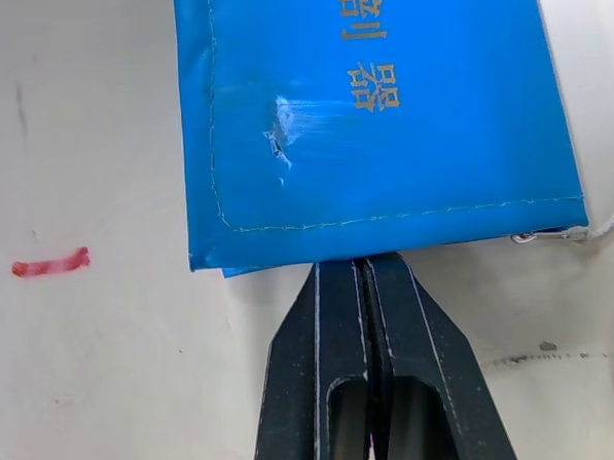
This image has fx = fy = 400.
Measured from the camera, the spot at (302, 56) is 92 millimeters away.
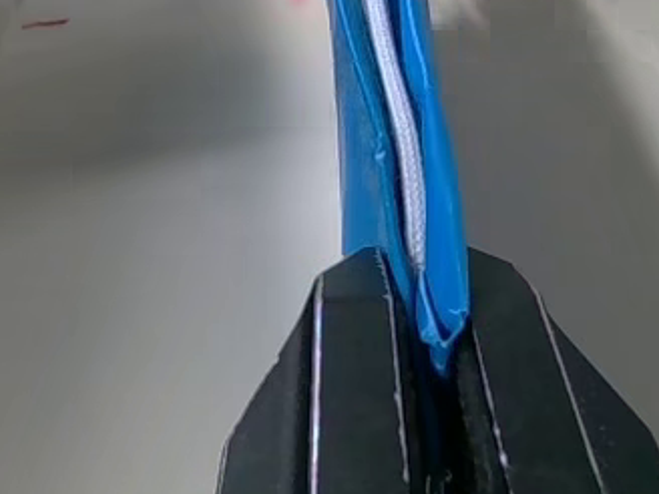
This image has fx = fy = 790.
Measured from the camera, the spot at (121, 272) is 189 millimeters away.
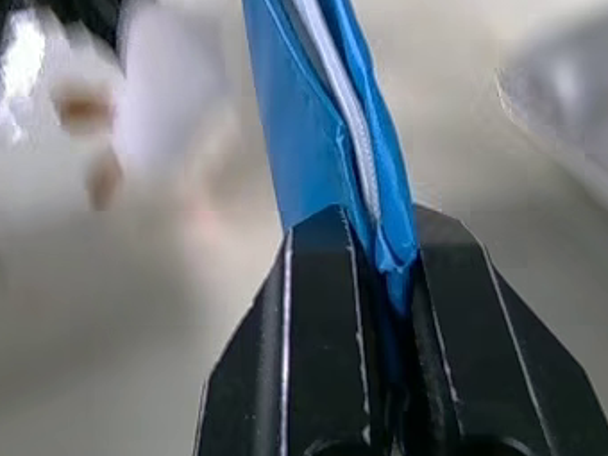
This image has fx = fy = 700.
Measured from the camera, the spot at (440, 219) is 83 millimeters away.
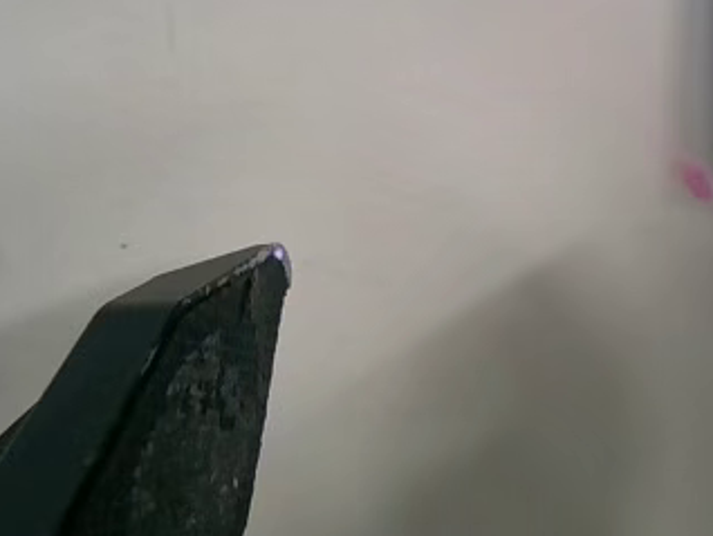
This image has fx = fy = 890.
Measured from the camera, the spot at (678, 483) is 139 millimeters away.
